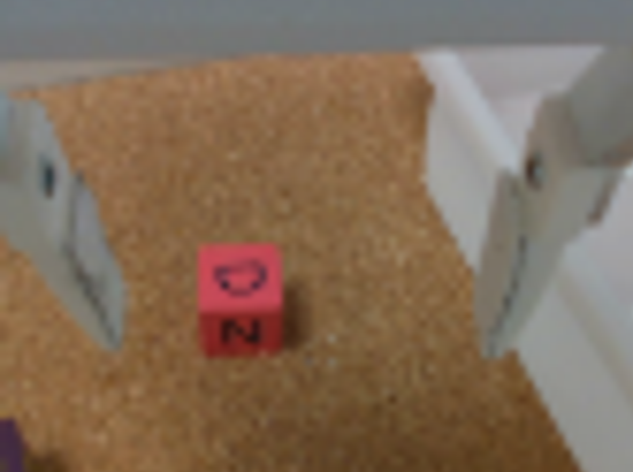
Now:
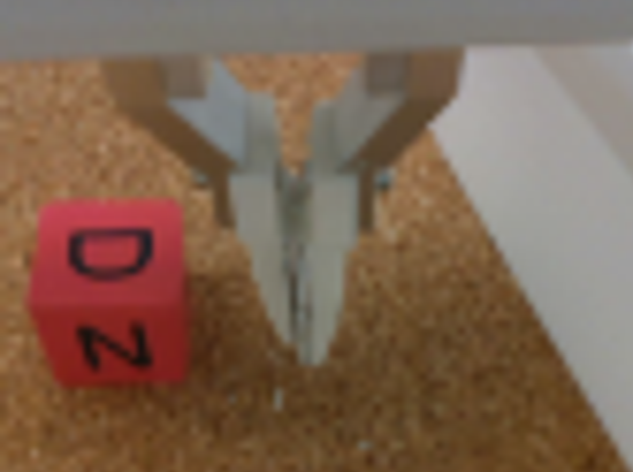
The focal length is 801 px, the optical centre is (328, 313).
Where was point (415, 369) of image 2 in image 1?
[417, 343]
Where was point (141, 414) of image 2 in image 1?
[253, 372]
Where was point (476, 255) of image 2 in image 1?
[455, 270]
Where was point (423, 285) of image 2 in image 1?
[421, 290]
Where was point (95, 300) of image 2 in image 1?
[234, 306]
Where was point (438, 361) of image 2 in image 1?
[431, 339]
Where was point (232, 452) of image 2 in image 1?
[309, 394]
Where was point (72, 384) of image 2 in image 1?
[212, 354]
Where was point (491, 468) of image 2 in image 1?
[462, 402]
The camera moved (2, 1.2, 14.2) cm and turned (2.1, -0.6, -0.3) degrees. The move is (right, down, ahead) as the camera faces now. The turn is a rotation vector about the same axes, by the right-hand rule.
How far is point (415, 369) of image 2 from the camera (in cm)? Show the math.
Same point in image 1: (417, 343)
Lens distortion: small
With the camera's turn undone = (417, 343) rotated by (-2.1, 0.6, 0.3) degrees = (425, 373)
Parallax in x = 425 - 415 = 10 px
Pixels from centre = 425 - 328 = 97 px
Depth = (focal length * move right - pixels from centre * move ahead) / parallax = (801 * 2 - 97 * 14.2) / 10 = (1602 - 1377.4) / 10 = 224.6 / 10 = 22.5 cm
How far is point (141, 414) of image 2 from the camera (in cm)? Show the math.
Same point in image 1: (253, 372)
Lens distortion: small
With the camera's turn undone = (253, 372) rotated by (-2.1, 0.6, 0.3) degrees = (261, 401)
Parallax in x = 261 - 141 = 120 px
Pixels from centre = 261 - 328 = -67 px
Depth = (focal length * move right - pixels from centre * move ahead) / parallax = (801 * 2 - (-67) * 14.2) / 120 = (1602 - (-951.4)) / 120 = 2553.4 / 120 = 21.3 cm
